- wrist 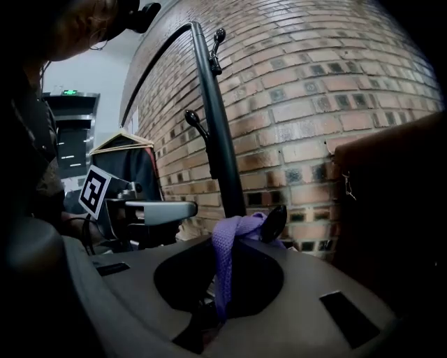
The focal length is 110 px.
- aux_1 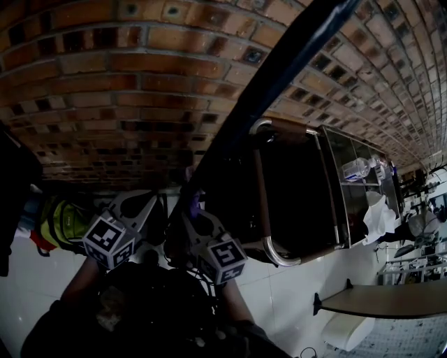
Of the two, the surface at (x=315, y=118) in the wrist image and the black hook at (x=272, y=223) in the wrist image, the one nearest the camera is the black hook at (x=272, y=223) in the wrist image.
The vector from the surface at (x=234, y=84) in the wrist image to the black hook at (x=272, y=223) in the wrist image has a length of 17.5 inches.
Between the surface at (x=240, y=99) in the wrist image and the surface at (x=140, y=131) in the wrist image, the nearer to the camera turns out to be the surface at (x=240, y=99) in the wrist image.
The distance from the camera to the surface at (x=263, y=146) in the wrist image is 12.0 inches.
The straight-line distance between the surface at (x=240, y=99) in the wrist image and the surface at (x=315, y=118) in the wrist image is 9.7 inches.
